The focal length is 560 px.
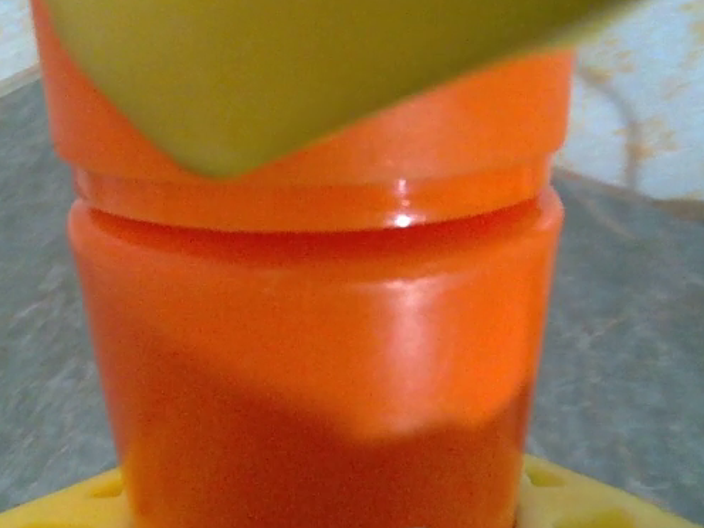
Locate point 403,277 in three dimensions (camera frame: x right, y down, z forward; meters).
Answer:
(0.004, 0.001, 0.047)

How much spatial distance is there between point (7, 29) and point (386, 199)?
673mm

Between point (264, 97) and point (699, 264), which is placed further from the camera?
point (699, 264)

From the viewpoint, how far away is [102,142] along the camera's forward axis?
0.048 metres

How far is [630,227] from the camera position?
52.5cm

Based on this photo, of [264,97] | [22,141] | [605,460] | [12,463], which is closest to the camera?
[264,97]

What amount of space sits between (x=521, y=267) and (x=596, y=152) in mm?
620

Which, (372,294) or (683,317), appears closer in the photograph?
(372,294)

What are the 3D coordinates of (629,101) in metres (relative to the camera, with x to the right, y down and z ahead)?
(0.275, -0.161, 0.569)

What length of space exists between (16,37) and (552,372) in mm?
613

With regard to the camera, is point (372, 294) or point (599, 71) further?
point (599, 71)

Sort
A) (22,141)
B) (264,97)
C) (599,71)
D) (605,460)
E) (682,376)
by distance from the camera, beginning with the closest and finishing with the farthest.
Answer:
1. (264,97)
2. (605,460)
3. (682,376)
4. (22,141)
5. (599,71)

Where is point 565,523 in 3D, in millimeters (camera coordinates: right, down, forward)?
(26, 31, 67)

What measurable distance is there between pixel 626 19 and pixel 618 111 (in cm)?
8.8

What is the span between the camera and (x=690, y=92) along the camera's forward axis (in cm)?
54.6

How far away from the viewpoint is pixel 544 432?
0.345 metres

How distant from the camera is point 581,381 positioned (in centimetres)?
37.9

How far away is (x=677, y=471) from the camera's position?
339 mm

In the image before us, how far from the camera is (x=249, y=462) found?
0.169 ft

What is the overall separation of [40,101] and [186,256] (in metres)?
0.592

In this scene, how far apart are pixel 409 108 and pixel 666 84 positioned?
60.7 centimetres

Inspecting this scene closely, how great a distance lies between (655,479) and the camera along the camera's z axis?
1.091 feet

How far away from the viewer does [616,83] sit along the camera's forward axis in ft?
1.848
